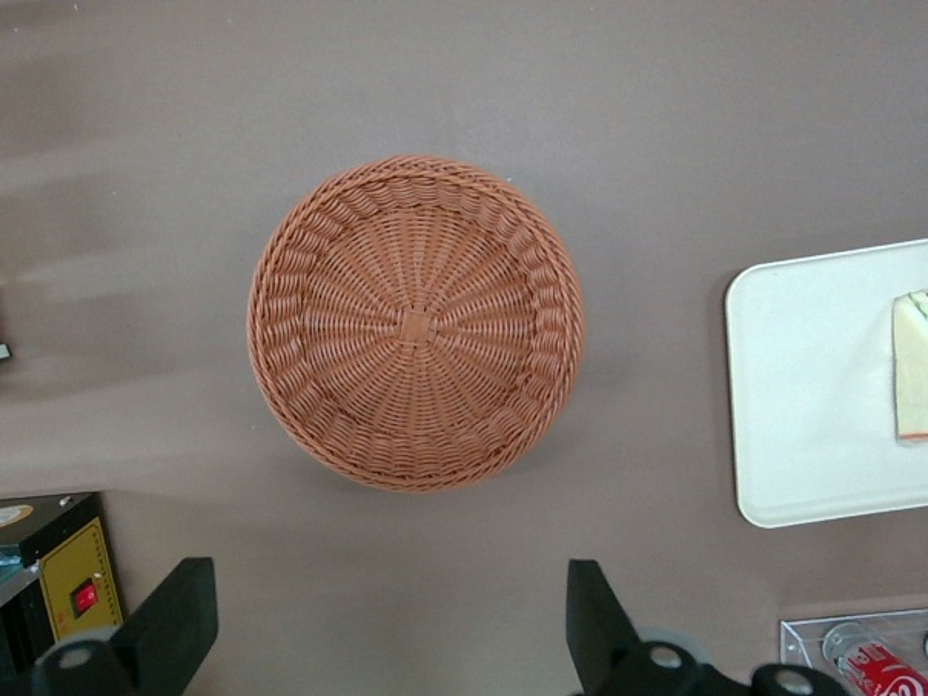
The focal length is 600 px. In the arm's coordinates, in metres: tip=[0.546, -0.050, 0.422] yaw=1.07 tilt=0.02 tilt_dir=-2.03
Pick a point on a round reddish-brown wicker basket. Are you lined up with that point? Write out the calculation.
Round reddish-brown wicker basket: pixel (417, 300)
Where the gripper would land: (435, 360)
Error right in the image ≈ -0.015 m
Error up in the image ≈ 0.057 m
Image right, in the arm's axes = (cos(yaw), sin(yaw)) = (cos(1.07), sin(1.07)) = (0.480, 0.877)
Image up, in the arm's axes = (-sin(yaw), cos(yaw)) = (-0.877, 0.480)
Move = error right × image right + error up × image up = -0.015 × (0.480, 0.877) + 0.057 × (-0.877, 0.480) = (-0.057, 0.014) m
Target = tip + move = (0.546, -0.050) + (-0.057, 0.014) = (0.489, -0.036) m
Length of the move = √((-0.057)² + 0.014²) = 0.059 m
Lined up (within 0.02 m)? 0.059 ≥ 0.02, so no
